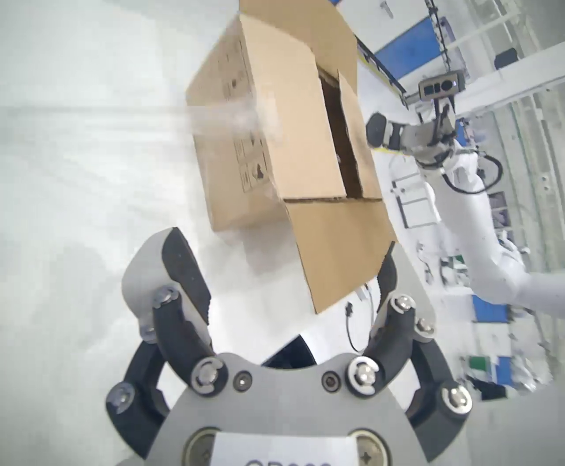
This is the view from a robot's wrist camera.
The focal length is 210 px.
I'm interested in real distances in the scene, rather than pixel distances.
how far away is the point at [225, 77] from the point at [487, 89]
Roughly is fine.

241 inches

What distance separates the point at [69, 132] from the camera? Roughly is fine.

9 inches

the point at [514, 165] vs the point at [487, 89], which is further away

the point at [514, 165]

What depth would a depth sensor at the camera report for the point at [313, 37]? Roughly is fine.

12 inches

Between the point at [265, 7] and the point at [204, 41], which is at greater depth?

the point at [204, 41]

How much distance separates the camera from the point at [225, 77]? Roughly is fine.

10 inches

